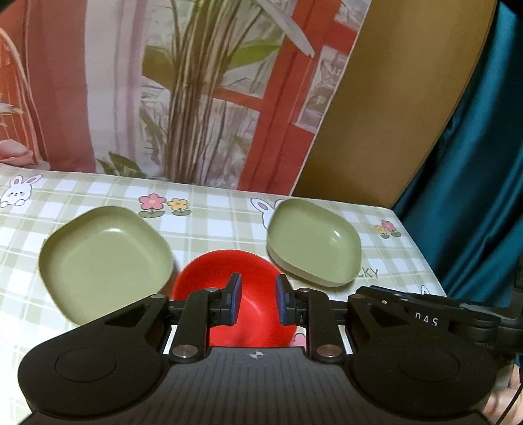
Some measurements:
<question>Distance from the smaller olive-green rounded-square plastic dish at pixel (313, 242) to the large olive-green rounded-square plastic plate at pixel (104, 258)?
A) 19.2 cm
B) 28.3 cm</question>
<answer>B</answer>
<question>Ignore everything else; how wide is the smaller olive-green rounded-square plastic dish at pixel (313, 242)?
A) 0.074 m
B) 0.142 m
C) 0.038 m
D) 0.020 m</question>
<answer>B</answer>
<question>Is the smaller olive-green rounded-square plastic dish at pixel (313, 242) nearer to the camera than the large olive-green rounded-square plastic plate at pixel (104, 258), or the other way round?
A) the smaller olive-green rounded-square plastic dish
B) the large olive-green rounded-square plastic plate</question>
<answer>B</answer>
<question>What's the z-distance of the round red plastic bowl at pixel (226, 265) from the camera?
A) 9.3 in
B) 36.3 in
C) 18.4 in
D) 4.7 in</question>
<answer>A</answer>
